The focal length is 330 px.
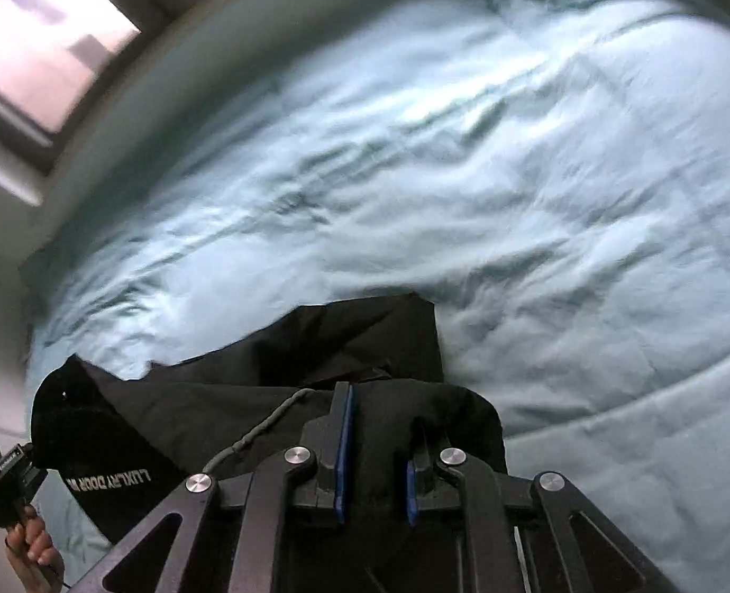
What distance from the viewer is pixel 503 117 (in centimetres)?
27.0

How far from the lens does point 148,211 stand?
0.515 metres

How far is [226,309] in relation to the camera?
372mm

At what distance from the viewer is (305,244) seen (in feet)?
1.163

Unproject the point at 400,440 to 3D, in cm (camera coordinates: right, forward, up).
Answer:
(1.0, 8.4, -4.0)

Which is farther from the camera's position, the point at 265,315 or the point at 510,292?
the point at 265,315

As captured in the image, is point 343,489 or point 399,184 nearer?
point 343,489

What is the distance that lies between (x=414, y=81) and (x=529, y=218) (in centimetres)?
23.5

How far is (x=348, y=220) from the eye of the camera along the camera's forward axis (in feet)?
1.108

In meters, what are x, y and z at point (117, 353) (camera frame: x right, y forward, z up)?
(-0.434, 0.440, -0.093)

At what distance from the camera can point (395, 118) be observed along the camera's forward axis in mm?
335

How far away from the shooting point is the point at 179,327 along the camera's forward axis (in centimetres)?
39.6

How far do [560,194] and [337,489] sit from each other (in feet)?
0.905

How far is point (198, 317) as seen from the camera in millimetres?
387

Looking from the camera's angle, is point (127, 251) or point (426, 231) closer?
point (426, 231)

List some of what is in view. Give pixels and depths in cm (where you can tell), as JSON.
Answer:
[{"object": "pale blue quilt", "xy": [534, 195], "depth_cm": 24.6}, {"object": "black garment", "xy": [280, 381]}]

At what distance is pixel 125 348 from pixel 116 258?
0.214 metres

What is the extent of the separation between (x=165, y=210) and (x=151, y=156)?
165 mm
